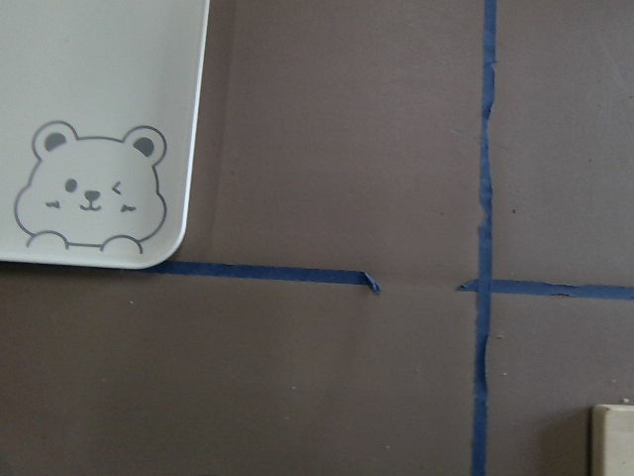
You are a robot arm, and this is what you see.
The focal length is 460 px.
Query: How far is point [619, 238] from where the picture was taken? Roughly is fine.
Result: approx. 35 cm
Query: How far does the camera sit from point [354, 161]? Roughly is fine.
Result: approx. 36 cm
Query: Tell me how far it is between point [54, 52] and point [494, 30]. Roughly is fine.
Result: approx. 36 cm
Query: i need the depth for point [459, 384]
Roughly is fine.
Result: approx. 33 cm
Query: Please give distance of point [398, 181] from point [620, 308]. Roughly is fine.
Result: approx. 19 cm
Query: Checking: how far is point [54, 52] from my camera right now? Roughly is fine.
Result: approx. 36 cm
